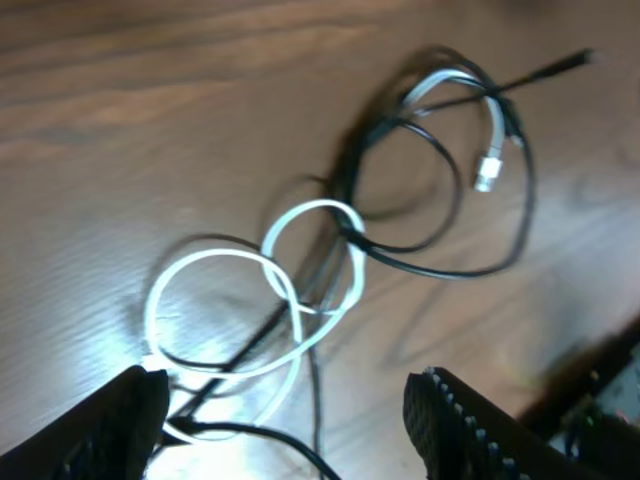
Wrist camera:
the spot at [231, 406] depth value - 274 mm
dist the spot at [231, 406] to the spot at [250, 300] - 70 mm
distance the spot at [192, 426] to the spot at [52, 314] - 109 mm
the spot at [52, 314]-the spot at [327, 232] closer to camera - The spot at [52, 314]
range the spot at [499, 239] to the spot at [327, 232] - 168 mm
